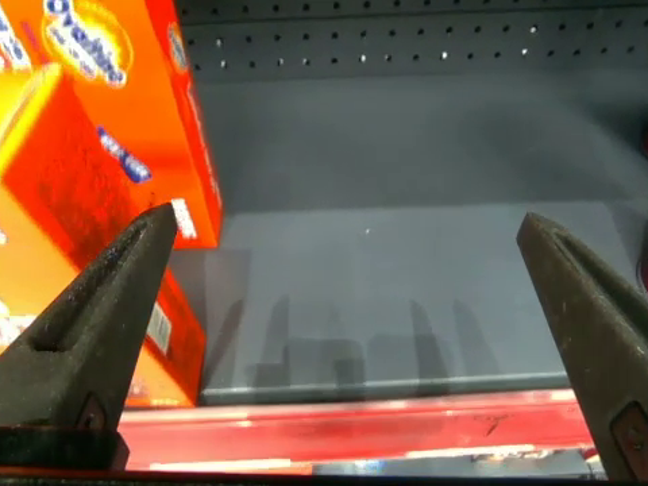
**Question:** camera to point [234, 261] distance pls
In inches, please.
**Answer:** 11.3

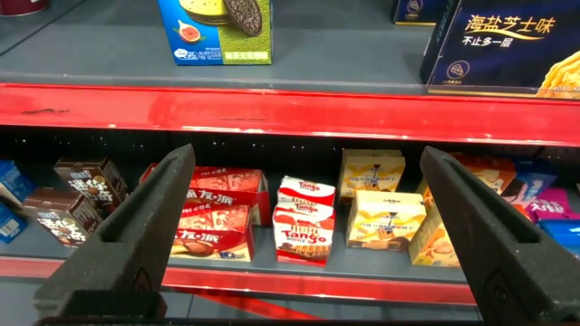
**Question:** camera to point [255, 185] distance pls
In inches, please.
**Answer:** 23.1

